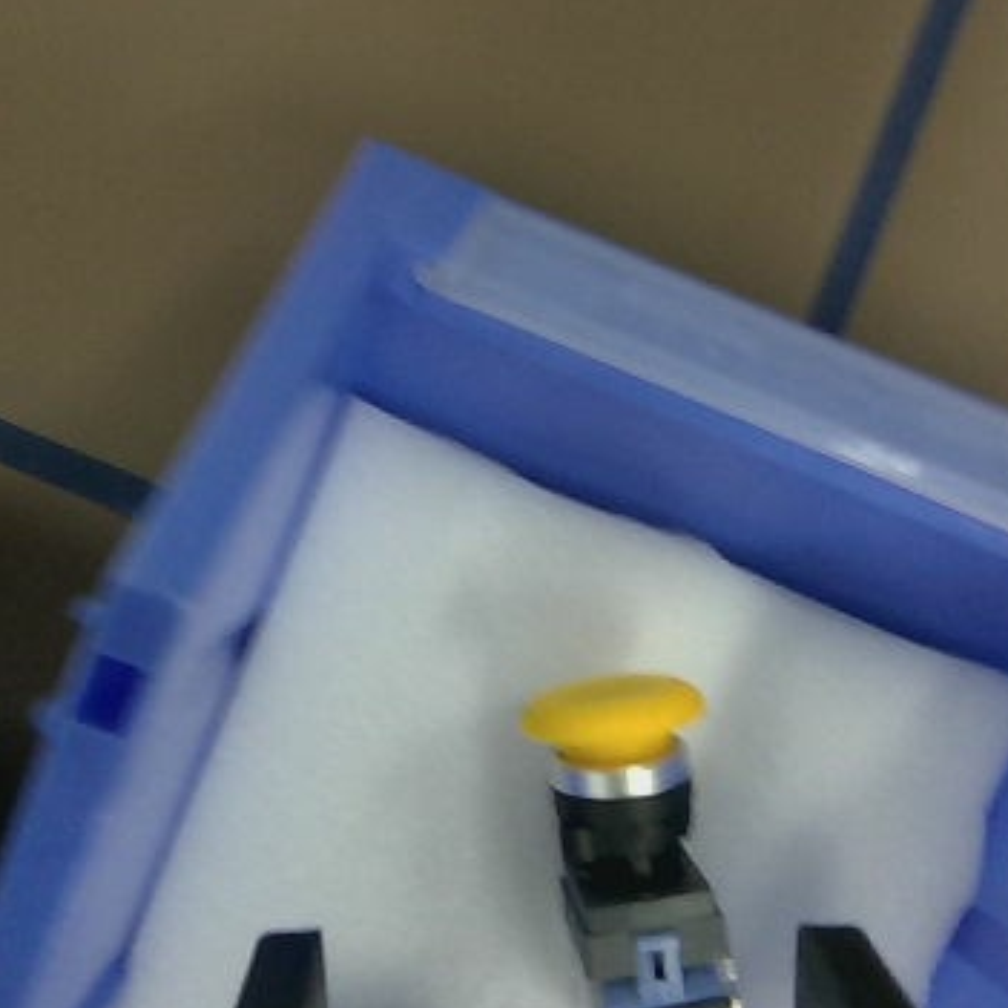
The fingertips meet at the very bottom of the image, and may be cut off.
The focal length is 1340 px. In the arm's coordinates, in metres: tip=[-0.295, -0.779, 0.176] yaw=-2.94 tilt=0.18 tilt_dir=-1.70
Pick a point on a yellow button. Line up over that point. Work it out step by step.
Yellow button: at (618, 828)
Going straight down, the gripper lands at: (479, 810)
Error right in the picture ≈ 0.026 m
Error up in the picture ≈ 0.001 m
Picture right, in the arm's axes = (cos(yaw), sin(yaw)) = (cos(-2.94), sin(-2.94)) = (-0.980, -0.200)
Picture up, in the arm's axes = (-sin(yaw), cos(yaw)) = (0.200, -0.980)
Move = error right * picture right + error up * picture up = 0.026 * (-0.980, -0.200) + 0.001 * (0.200, -0.980) = (-0.025, -0.006) m
Target = tip + move = (-0.295, -0.779) + (-0.025, -0.006) = (-0.320, -0.785) m
Length of the move = sqrt((-0.025)^2 + (-0.006)^2) = 0.026 m
Lined up to begin with (within 0.02 m)? 0.026 >= 0.02, so no
